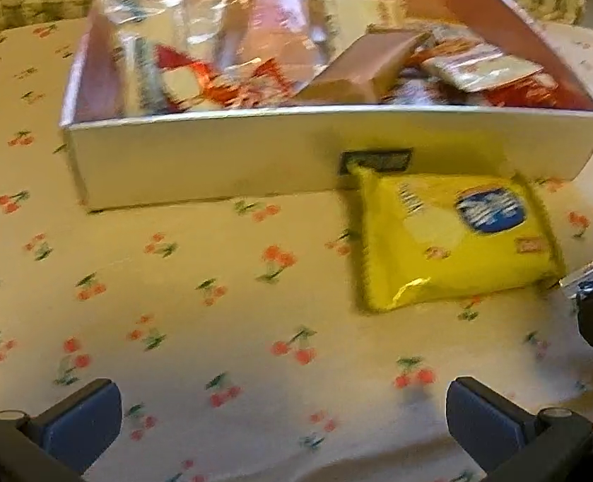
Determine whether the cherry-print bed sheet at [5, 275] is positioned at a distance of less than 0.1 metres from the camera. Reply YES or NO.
NO.
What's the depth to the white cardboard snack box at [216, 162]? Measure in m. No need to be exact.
The camera is separated from the white cardboard snack box at [216, 162] by 0.21 metres.
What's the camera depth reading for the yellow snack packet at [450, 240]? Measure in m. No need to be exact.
The yellow snack packet at [450, 240] appears at a camera distance of 0.19 metres.
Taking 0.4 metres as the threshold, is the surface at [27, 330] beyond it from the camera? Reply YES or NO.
NO.
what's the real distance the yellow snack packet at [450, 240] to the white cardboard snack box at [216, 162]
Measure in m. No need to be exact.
As the crow flies, the yellow snack packet at [450, 240] to the white cardboard snack box at [216, 162] is 0.10 metres.
